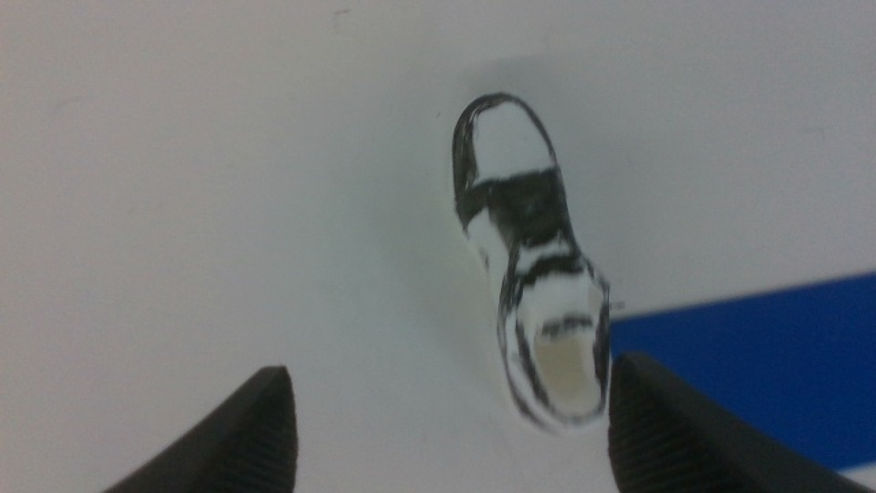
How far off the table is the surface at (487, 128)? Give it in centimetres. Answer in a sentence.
Relative to the table, the height of the surface at (487, 128) is 3.7 centimeters.
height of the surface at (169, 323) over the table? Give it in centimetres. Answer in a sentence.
The surface at (169, 323) is 0.0 centimeters above the table.
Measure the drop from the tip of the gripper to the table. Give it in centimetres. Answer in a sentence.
The fingertips are 19.7 centimeters off the table.
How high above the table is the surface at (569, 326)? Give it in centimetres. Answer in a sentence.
The surface at (569, 326) is 7.2 centimeters above the table.
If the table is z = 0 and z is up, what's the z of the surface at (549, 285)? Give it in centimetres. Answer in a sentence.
Measured up from the table, the surface at (549, 285) is at 7.2 centimeters.
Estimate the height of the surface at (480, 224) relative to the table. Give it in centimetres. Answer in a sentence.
Relative to the table, the height of the surface at (480, 224) is 3.8 centimeters.
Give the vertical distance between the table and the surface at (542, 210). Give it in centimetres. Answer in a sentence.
Measured up from the table, the surface at (542, 210) is at 5.7 centimeters.
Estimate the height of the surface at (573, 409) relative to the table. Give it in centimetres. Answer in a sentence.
Measured up from the table, the surface at (573, 409) is at 5.7 centimeters.
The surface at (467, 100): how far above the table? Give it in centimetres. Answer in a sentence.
Measured up from the table, the surface at (467, 100) is at 0.0 centimeters.
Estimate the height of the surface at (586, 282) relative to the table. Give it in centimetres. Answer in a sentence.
The surface at (586, 282) is 7.2 centimeters above the table.
